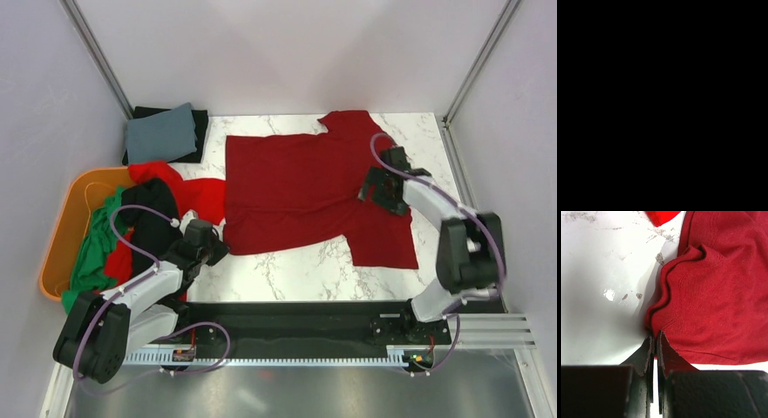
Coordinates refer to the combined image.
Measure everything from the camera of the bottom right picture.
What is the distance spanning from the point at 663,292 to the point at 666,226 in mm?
51

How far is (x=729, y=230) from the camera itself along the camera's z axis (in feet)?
0.50

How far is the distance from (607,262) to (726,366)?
0.633ft

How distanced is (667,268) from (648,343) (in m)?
0.06

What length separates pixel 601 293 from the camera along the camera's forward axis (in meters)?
0.12

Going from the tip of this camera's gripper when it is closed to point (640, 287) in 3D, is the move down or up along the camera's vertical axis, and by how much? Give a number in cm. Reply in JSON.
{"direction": "up", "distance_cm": 4.1}

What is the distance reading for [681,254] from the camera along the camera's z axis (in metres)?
0.14

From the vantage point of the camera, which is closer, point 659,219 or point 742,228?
point 659,219

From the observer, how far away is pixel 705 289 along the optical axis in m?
0.16

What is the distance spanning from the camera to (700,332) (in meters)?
0.17

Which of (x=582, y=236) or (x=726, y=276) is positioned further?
(x=726, y=276)

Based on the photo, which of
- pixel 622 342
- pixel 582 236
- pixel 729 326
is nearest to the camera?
pixel 582 236

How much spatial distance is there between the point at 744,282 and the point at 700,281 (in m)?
0.06

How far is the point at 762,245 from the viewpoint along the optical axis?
0.17m

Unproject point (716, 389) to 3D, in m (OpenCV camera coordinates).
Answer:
(0.009, 0.014, 0.031)

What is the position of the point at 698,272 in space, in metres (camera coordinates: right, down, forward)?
(0.029, -0.037, 0.149)

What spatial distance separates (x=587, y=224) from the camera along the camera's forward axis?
0.10m

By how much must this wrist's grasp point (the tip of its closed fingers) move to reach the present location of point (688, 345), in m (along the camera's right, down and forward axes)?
(0.032, 0.012, 0.019)

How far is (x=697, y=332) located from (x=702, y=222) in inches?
3.89

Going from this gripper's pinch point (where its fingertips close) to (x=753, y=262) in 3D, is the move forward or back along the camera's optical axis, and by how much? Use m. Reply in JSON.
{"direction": "forward", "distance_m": 0.030}

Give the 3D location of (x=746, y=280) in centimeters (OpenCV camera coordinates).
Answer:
(8.7, -3.6, 18.3)

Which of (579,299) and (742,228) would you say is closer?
(579,299)

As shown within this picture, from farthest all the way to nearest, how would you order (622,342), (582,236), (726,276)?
(726,276), (622,342), (582,236)

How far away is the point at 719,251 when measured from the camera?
156 mm

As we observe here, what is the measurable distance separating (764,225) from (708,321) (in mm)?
119

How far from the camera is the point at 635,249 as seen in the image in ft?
0.40

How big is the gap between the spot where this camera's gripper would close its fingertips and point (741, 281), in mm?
108
